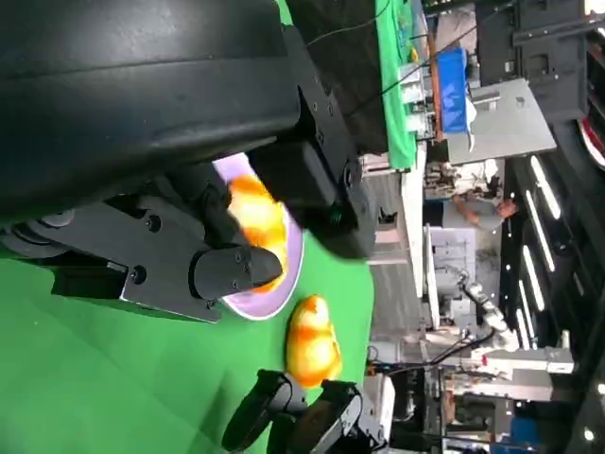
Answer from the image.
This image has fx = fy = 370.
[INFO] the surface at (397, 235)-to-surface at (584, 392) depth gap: 3.05 m
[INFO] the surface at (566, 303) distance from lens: 4.76 m
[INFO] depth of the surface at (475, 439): 3.00 m
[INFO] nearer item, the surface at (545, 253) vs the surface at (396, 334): The surface at (396, 334)
